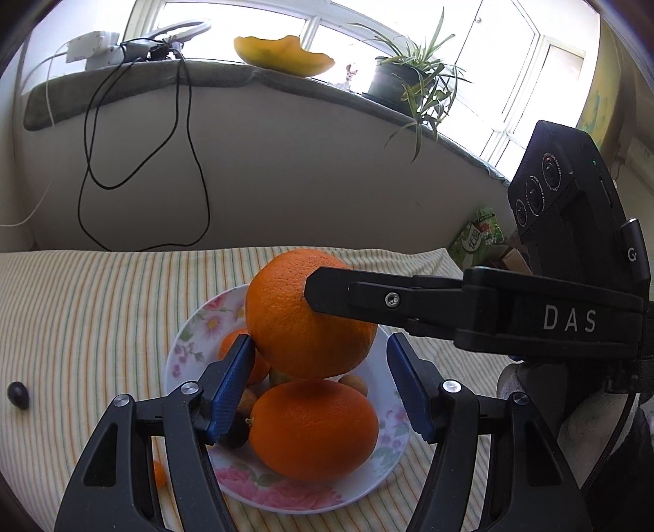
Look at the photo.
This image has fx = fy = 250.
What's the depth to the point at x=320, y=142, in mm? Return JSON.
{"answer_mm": 393}

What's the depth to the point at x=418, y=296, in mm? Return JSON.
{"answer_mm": 72}

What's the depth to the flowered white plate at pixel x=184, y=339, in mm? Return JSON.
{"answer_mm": 147}

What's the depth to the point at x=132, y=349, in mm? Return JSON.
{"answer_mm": 149}

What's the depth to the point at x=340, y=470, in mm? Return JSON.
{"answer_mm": 103}

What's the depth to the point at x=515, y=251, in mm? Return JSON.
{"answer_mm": 603}

